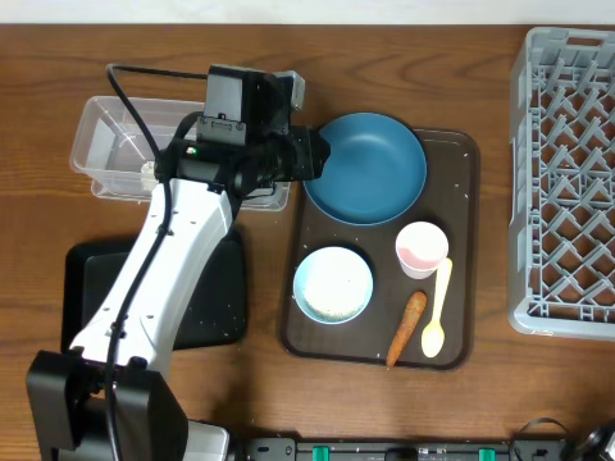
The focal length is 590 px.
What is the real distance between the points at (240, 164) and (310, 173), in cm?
14.7
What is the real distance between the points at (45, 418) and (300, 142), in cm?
39.2
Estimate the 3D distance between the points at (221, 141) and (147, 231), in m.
0.139
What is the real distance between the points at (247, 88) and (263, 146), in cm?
7.4
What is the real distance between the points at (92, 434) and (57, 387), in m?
0.058
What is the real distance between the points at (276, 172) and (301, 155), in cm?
4.0
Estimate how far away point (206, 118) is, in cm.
58.7
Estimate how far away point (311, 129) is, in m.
0.688
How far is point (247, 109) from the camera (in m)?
0.602
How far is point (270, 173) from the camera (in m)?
0.667
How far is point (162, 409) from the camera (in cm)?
42.8
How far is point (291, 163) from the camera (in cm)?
69.5
